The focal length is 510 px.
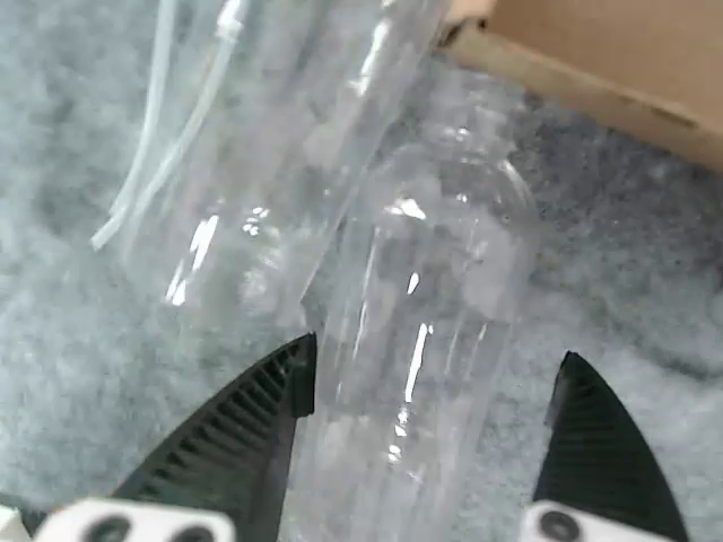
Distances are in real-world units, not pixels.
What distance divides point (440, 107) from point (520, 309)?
6.7 centimetres

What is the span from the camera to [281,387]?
10.7 cm

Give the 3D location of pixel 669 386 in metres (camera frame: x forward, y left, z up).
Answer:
(0.163, -0.095, -0.037)

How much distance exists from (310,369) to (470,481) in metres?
0.091

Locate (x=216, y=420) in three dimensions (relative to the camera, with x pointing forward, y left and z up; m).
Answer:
(0.095, 0.029, -0.028)

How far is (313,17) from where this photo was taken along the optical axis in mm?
143

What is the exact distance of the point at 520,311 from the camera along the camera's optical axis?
0.161m

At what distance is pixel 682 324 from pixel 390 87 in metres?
0.115

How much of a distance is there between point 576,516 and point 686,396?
0.114 meters

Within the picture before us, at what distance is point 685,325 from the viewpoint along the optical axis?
15.8 centimetres

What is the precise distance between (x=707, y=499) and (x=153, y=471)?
18.2cm

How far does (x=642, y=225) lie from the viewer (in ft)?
0.497

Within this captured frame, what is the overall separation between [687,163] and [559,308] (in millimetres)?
55

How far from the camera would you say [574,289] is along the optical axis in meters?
0.158

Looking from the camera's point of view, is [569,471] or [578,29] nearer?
[569,471]

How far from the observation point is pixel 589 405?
10.5cm

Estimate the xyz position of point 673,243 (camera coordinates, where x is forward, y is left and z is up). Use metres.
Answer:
(0.152, -0.090, 0.008)

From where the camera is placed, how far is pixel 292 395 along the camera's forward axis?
4.29 inches

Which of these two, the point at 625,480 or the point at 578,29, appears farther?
the point at 578,29

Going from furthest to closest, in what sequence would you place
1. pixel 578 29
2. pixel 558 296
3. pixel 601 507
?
pixel 558 296
pixel 578 29
pixel 601 507

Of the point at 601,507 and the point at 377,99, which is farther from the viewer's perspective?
the point at 377,99

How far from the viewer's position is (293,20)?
0.473 ft

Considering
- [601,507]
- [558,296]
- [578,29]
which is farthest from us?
[558,296]
